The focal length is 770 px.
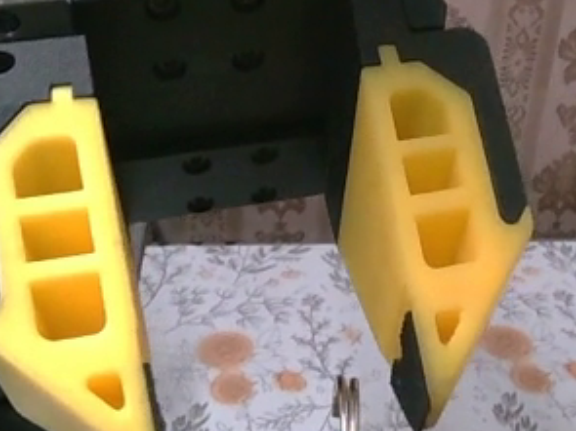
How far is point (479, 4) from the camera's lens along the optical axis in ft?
2.159

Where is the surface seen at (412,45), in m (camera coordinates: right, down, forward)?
(0.024, -0.032, 0.142)

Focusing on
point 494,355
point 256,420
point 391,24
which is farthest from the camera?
point 494,355

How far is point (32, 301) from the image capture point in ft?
0.396

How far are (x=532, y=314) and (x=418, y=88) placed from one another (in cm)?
48.3

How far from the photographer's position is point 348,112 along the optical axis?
0.153 m

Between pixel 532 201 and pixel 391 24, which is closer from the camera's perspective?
pixel 391 24

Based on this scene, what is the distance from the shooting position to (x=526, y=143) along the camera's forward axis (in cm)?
72.6

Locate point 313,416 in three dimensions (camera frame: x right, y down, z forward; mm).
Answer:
(17, 126, 480)

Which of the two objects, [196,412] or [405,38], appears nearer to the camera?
[405,38]

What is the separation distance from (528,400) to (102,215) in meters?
0.434

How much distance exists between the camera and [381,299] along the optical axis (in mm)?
145

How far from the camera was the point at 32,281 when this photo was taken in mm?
121

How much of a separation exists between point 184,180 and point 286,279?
440 mm

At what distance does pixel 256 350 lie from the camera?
0.537m

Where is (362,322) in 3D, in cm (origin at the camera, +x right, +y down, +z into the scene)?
(5.6, 8.0, 56.7)

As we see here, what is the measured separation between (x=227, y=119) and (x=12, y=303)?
6.9cm

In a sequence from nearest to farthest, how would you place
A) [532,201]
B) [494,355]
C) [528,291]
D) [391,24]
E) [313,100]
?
[391,24], [313,100], [494,355], [528,291], [532,201]

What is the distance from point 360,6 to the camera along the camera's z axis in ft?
0.473

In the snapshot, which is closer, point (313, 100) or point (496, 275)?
point (496, 275)

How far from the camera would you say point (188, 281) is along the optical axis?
0.610 meters

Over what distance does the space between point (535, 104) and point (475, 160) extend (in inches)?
24.16

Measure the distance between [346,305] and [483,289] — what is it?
1.517ft
